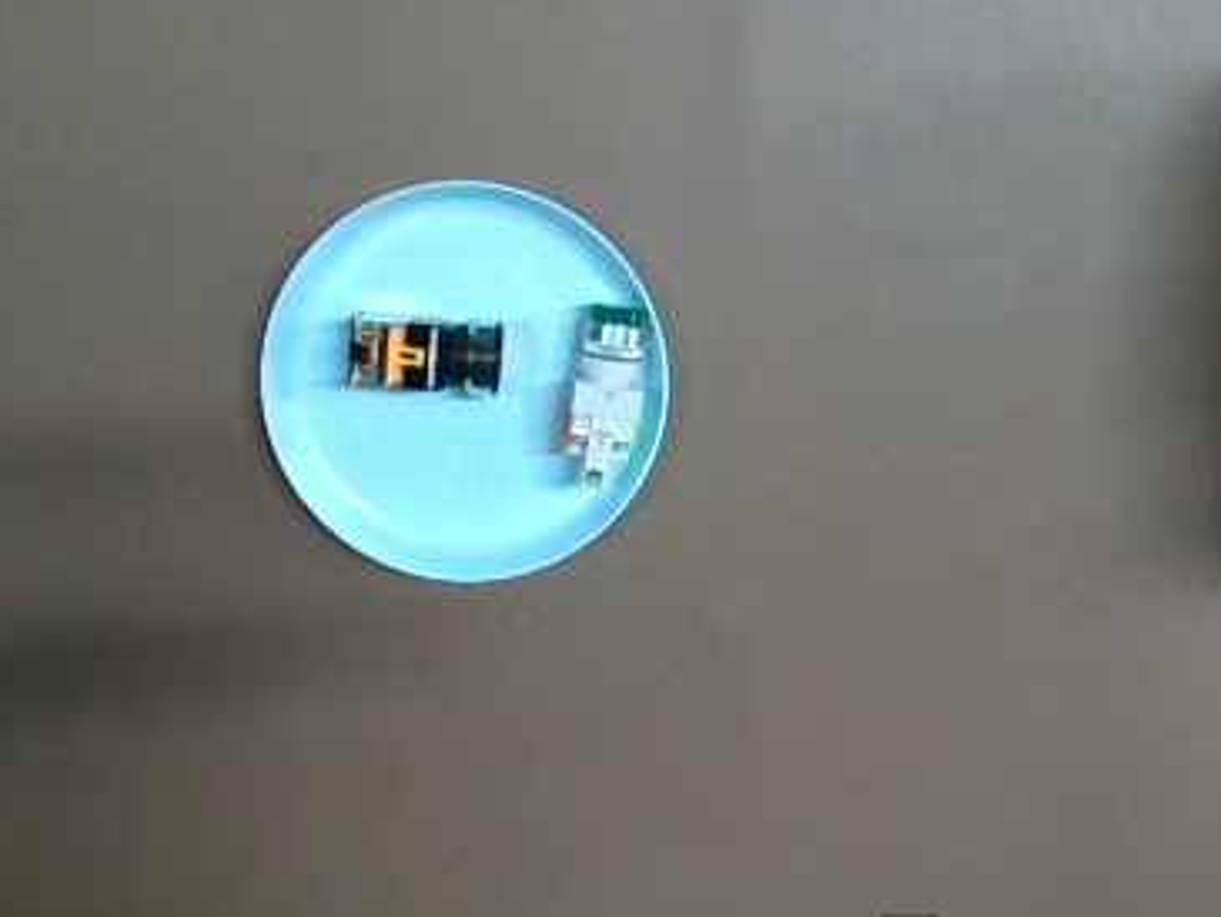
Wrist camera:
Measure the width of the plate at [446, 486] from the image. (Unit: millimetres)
186 mm

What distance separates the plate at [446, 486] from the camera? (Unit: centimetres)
61.5 cm

